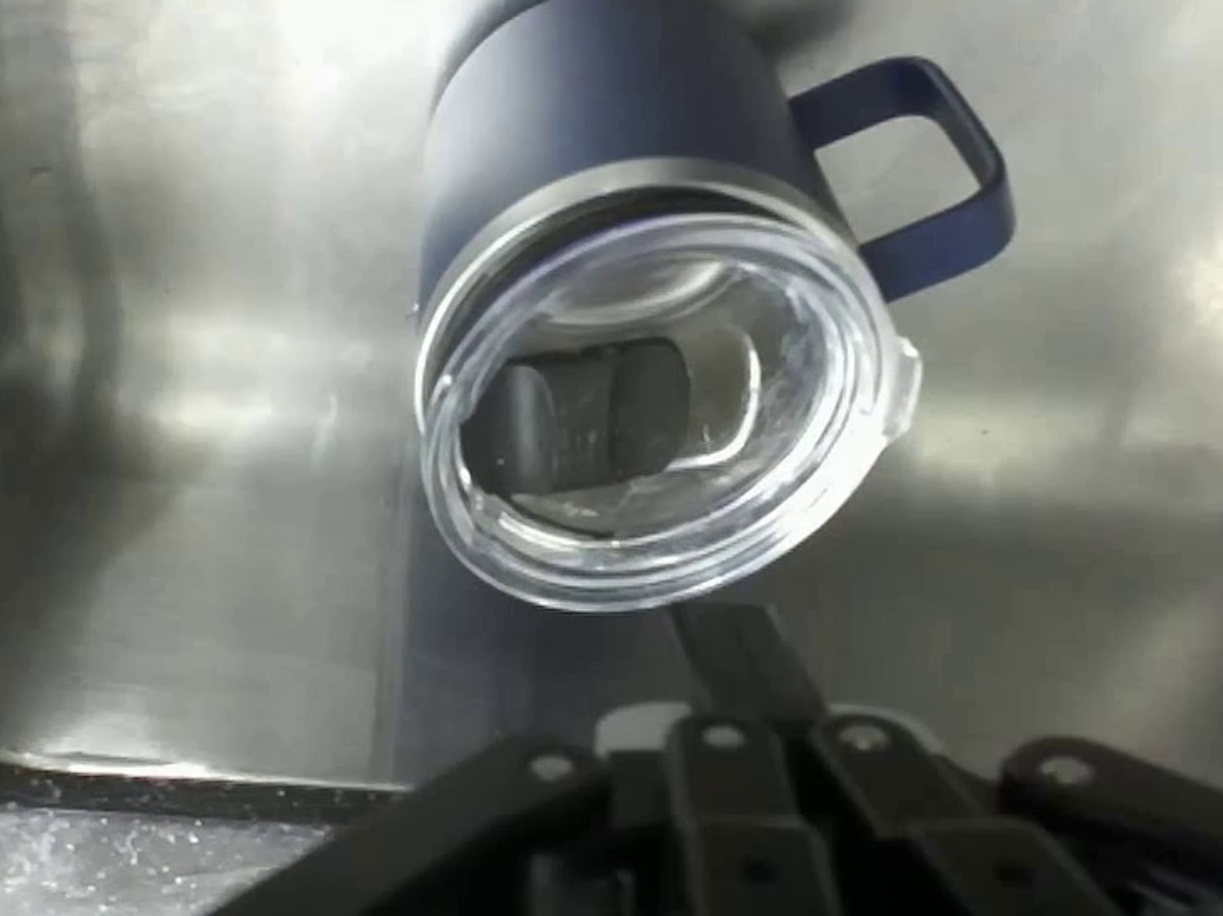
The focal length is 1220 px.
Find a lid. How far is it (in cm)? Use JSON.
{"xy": [669, 394], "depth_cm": 23.2}
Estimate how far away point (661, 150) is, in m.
0.21
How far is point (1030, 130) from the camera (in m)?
0.30
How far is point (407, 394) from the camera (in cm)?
34.5
